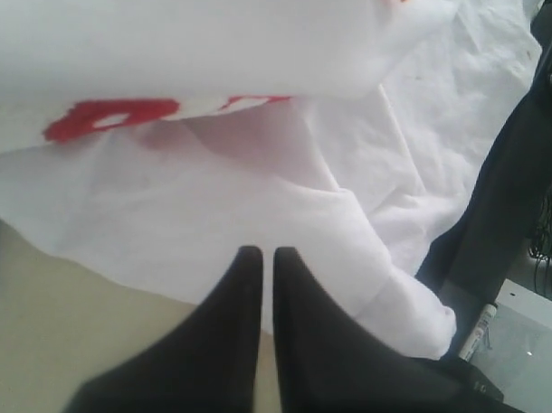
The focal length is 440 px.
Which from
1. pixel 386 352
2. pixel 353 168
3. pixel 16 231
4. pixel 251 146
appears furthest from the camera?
pixel 353 168

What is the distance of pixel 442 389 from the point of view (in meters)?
0.057

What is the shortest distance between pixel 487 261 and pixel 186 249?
0.388 metres

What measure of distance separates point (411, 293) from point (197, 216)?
0.334ft

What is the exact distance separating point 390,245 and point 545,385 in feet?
1.114

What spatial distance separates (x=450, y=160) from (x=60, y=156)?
0.250 metres

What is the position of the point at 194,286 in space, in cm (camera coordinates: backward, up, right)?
(-20.1, -3.5, -3.6)

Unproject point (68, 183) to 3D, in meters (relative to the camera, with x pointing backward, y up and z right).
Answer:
(-0.165, 0.009, -0.076)

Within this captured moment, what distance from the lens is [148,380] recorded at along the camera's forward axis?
58 mm

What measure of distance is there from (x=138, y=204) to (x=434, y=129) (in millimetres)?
209

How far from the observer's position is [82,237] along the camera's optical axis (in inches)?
6.74

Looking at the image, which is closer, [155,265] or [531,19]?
[155,265]

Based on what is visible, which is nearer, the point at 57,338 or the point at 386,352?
the point at 386,352

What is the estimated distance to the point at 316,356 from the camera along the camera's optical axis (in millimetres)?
67

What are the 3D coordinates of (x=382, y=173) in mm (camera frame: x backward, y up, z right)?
(-261, 19, 63)

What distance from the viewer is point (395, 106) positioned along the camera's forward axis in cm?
27.5

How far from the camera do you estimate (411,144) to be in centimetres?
28.7

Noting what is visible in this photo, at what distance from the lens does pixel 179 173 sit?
7.47 inches

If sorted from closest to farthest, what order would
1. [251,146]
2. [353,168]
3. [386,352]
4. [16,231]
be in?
[386,352]
[16,231]
[251,146]
[353,168]

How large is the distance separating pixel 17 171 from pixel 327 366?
137 mm

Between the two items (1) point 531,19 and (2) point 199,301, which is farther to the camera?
(1) point 531,19

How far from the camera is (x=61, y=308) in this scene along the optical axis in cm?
17.1

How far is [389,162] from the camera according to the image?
262 mm
